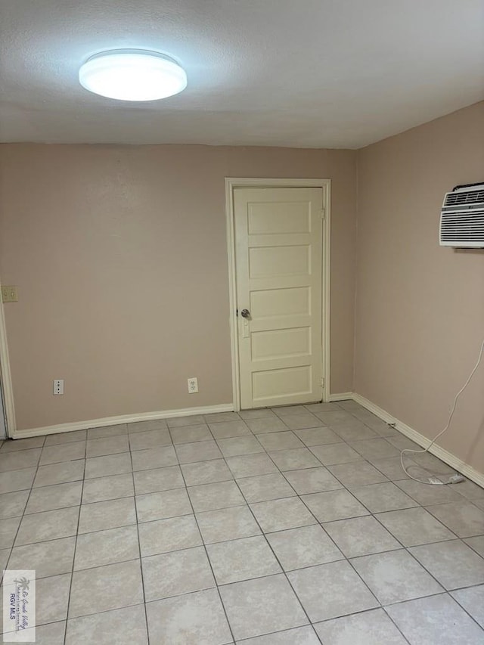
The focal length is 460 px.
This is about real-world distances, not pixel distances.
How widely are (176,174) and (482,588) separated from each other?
3285mm

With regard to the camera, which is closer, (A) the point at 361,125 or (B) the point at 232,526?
(B) the point at 232,526

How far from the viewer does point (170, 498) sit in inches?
110

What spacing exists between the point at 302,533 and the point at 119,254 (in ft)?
8.04

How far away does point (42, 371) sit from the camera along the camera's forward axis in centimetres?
368

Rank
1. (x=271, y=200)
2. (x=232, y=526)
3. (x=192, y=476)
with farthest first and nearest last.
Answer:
(x=271, y=200)
(x=192, y=476)
(x=232, y=526)

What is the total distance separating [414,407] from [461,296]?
992 mm

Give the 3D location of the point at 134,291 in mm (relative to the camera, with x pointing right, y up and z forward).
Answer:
(-869, 252, 3771)

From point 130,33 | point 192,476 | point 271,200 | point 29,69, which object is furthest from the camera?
point 271,200

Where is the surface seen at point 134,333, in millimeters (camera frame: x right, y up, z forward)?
(-887, -93, 3826)

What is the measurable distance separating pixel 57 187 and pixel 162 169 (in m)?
0.81

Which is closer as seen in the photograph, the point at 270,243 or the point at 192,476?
the point at 192,476

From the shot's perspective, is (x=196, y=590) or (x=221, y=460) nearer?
(x=196, y=590)

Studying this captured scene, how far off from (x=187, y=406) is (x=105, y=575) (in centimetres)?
195

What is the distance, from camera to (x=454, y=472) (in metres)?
3.00

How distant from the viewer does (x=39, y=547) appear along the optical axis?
2.37 meters

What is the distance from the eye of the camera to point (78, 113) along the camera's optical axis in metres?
2.68

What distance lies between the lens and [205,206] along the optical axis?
12.5 feet

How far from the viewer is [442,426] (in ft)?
10.4

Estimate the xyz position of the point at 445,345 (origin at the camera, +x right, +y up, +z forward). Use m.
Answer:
(1.35, -0.16, 3.08)

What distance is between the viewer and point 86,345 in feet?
12.3

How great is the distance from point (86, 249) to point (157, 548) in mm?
2284

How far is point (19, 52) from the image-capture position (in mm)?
1834
